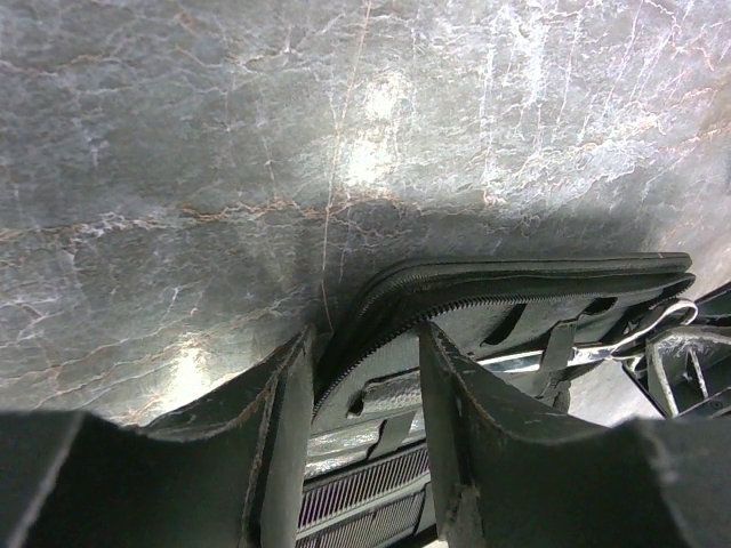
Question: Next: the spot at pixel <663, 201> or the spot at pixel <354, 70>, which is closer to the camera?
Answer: That's the spot at pixel <354, 70>.

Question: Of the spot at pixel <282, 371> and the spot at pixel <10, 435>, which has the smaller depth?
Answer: The spot at pixel <10, 435> sits closer.

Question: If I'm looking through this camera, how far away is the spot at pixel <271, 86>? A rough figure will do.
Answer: The depth is 10 cm.

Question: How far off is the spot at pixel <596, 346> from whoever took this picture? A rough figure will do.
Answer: I'd estimate 24 cm.

